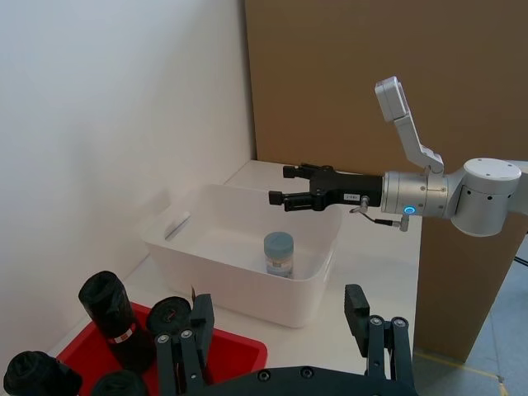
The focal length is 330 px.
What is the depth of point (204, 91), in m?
0.735
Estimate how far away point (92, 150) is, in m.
0.502
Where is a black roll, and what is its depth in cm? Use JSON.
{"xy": [103, 297], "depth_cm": 35.3}
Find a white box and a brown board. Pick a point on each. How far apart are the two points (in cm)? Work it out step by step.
White box: at (206, 241), depth ≈ 67.0 cm
Brown board: at (457, 54), depth ≈ 66.0 cm
Gap across the image ≈ 64.2 cm
Depth gap = 67.0 - 66.0 = 1.0 cm
Distance = sqrt(gap across the image^2 + depth gap^2) = sqrt(64.2^2 + 1.0^2) = 64.2 cm
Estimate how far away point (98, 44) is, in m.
0.482
